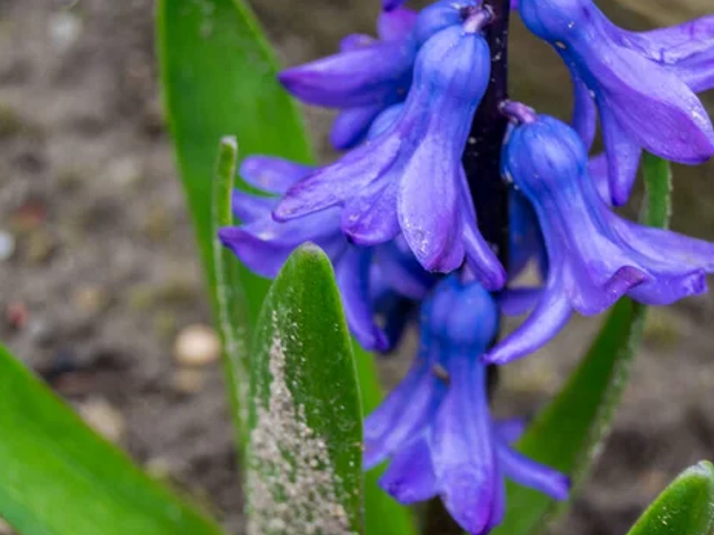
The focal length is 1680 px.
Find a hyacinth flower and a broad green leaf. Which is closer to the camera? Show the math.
Hyacinth flower: at (416, 166), depth ≈ 18.9 cm
Broad green leaf: at (262, 120), depth ≈ 25.6 cm
Depths: 18.9 < 25.6
Answer: hyacinth flower
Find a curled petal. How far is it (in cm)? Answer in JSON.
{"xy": [467, 452], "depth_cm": 20.5}
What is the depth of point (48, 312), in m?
0.347
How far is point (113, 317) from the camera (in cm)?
34.8
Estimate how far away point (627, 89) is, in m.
0.192
